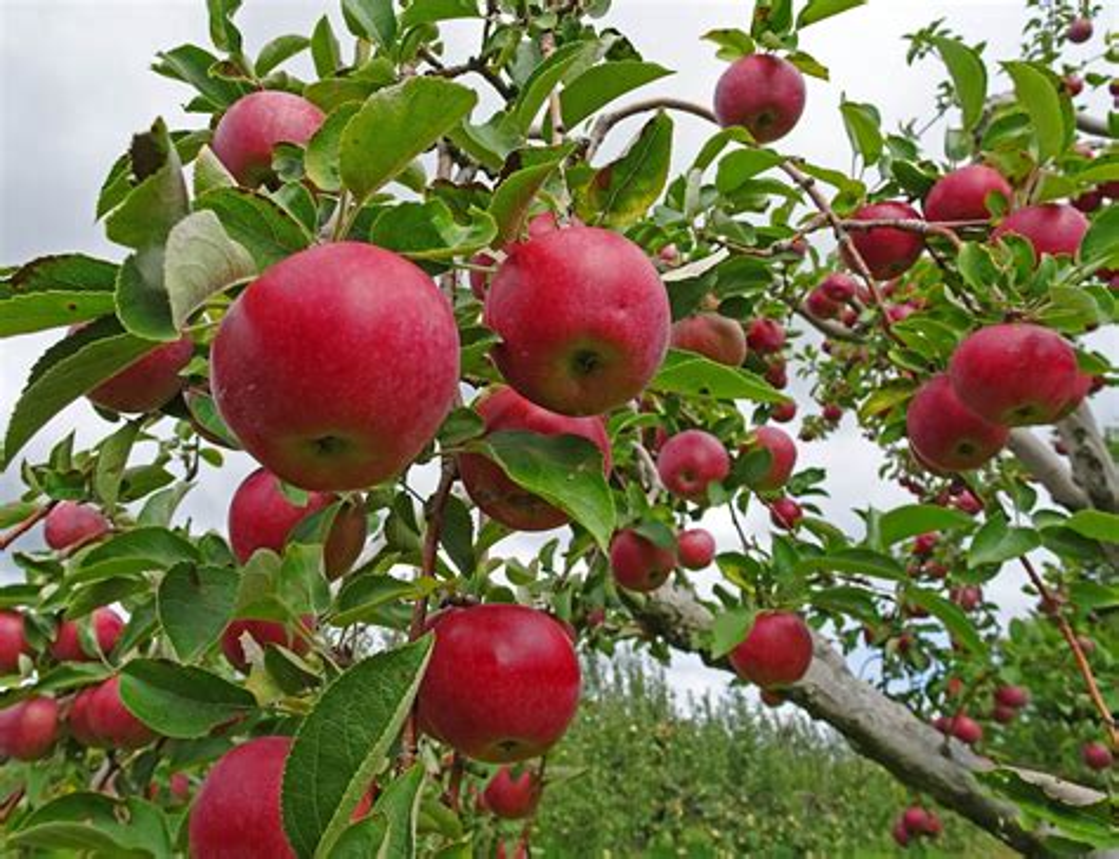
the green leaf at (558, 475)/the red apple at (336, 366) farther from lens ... The green leaf
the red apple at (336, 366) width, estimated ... 8.0 cm
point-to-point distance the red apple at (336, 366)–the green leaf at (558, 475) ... 10.9 cm
